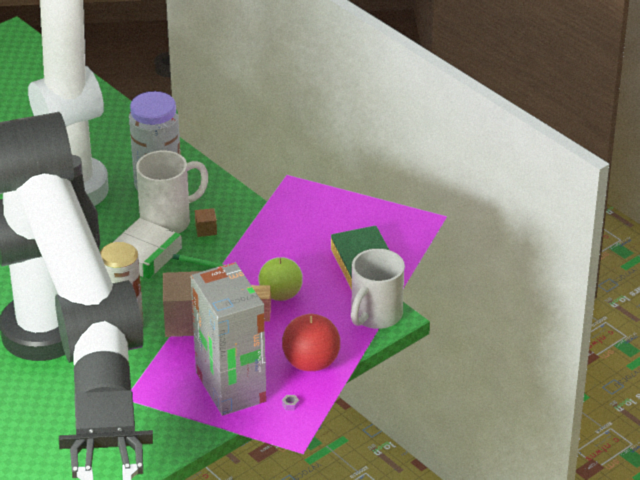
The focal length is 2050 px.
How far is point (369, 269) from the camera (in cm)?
285.3
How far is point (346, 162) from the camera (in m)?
3.444
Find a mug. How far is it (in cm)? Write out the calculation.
Position in the image: (377, 288)
Edges: (376, 327), (378, 249)
Apparent span = sqrt((378 - 376)**2 + (327 - 249)**2) = 78 px
True span ~ 10.8 cm
Depth = focal length * true span / apparent span = 2050 * 10.8 / 78 = 283.8 cm
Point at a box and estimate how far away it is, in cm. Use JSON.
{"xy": [151, 245], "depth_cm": 293.6}
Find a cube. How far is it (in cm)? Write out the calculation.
Position in the image: (205, 222)
Edges: (204, 209), (207, 235)
Apparent span = sqrt((207 - 204)**2 + (235 - 209)**2) = 26 px
True span ~ 3.8 cm
Depth = focal length * true span / apparent span = 2050 * 3.8 / 26 = 299.6 cm
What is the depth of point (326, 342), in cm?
272.4
